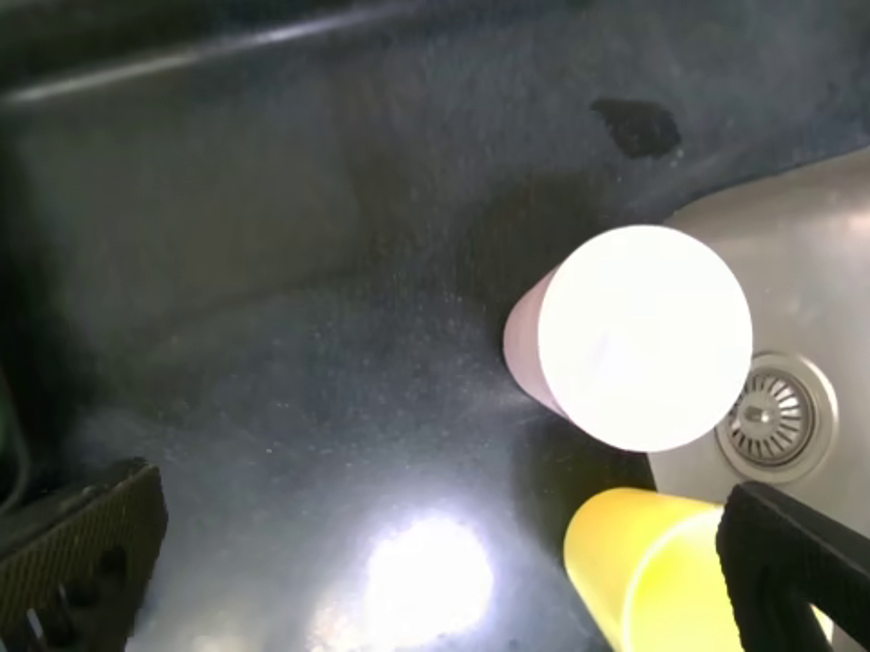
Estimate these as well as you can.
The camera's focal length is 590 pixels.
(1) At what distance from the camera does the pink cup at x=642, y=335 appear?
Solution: 7.7 in.
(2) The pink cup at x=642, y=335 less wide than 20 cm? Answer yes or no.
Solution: Yes.
